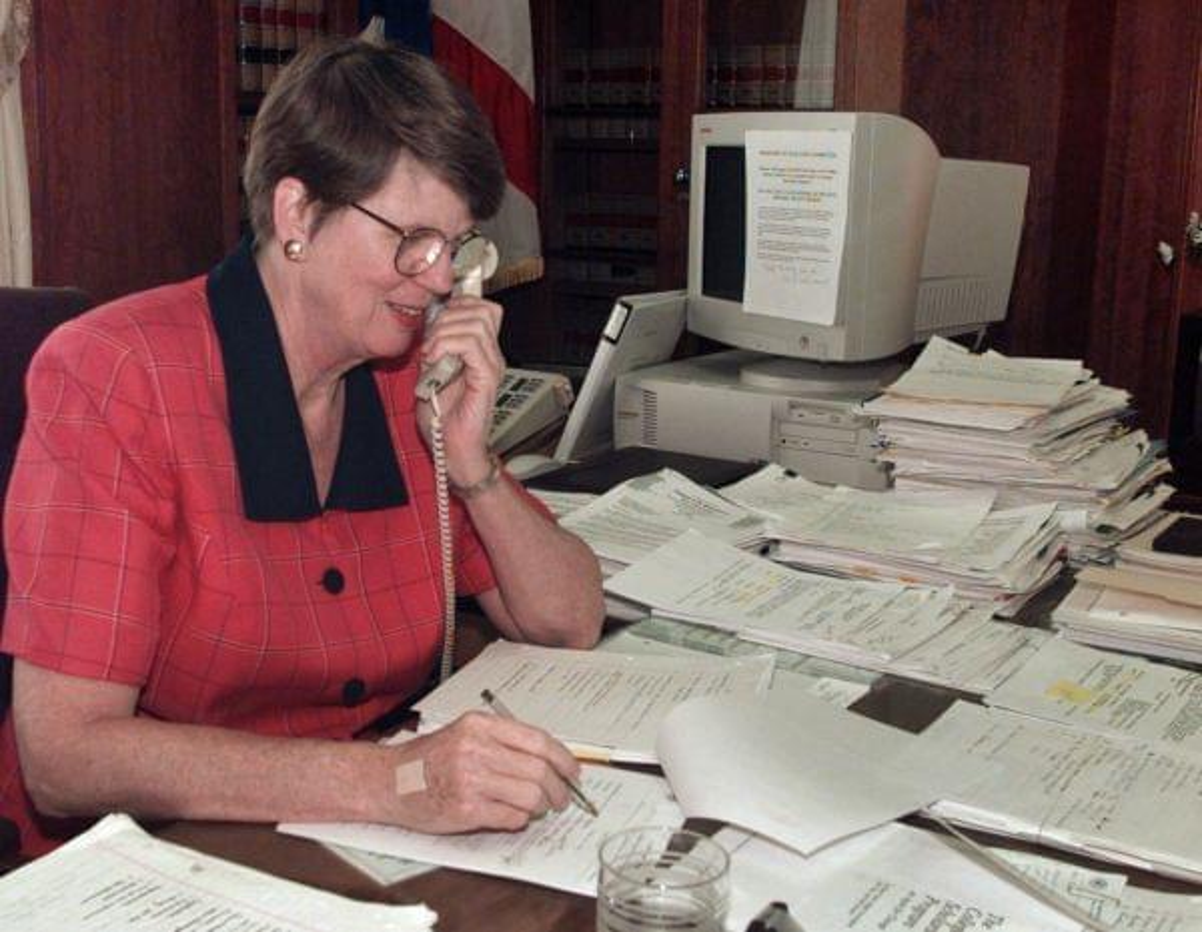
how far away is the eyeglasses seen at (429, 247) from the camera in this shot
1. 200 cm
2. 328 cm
1
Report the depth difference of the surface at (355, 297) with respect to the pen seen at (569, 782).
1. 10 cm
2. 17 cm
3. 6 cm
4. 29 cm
4
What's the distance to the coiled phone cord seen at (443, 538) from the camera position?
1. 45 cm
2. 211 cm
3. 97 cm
2
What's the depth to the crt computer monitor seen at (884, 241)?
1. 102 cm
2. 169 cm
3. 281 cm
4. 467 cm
3
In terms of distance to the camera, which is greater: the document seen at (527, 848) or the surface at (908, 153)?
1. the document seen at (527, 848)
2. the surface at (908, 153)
2
